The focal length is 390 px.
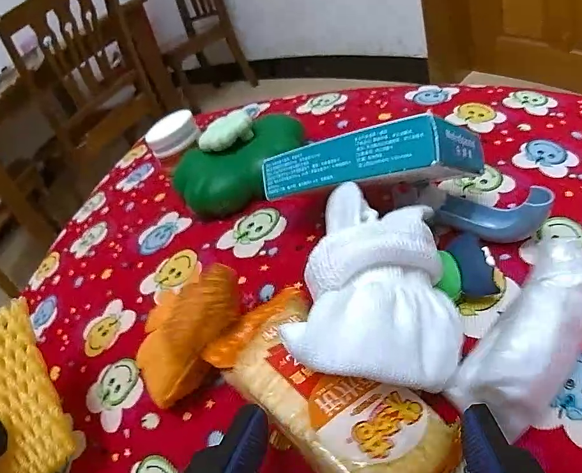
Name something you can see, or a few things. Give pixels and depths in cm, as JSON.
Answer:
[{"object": "crumpled orange wrapper", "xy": [186, 333], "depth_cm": 13.6}, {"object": "small dark toy", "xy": [473, 269], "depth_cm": 13.7}, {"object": "long teal box", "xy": [371, 157], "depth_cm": 14.1}, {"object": "blue scoop", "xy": [505, 221], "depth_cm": 14.9}, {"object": "white rolled cloth", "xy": [377, 314], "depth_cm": 10.1}, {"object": "white-lidded jar", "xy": [176, 131], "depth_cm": 27.5}]

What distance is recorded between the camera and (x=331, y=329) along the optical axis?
101mm

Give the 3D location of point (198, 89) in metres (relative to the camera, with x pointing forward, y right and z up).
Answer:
(2.295, -0.596, 0.916)

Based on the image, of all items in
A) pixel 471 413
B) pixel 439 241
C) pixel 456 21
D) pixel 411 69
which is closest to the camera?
pixel 471 413

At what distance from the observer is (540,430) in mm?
98

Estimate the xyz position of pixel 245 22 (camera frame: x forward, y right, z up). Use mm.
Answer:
(1833, -283, 1113)

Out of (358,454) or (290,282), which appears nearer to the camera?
(358,454)

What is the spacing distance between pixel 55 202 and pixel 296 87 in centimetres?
121.0

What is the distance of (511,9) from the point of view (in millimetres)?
1196

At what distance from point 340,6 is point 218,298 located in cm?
168.9

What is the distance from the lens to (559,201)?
6.50 inches

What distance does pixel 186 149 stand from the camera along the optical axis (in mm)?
285

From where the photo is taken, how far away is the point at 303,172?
16.7cm

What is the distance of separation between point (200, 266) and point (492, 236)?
0.493ft

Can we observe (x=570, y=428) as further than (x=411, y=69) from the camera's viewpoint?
No

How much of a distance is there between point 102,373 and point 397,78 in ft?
5.494

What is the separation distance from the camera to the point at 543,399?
91mm

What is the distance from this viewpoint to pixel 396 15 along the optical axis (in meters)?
1.360
